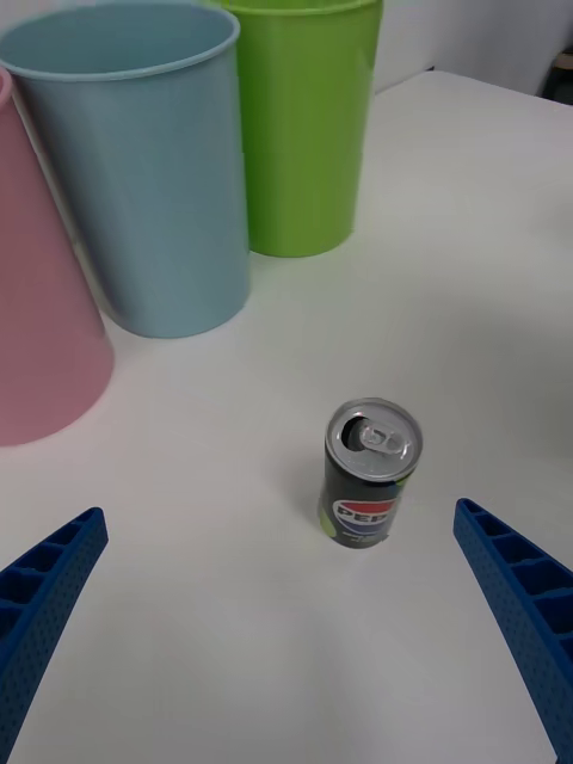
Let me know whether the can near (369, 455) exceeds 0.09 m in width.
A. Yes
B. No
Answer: B. No
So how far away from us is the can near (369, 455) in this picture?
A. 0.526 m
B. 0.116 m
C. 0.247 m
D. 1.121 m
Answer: C. 0.247 m
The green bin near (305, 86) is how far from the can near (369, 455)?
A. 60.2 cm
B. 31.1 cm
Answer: B. 31.1 cm
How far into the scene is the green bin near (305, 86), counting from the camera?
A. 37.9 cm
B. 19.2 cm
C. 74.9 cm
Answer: A. 37.9 cm
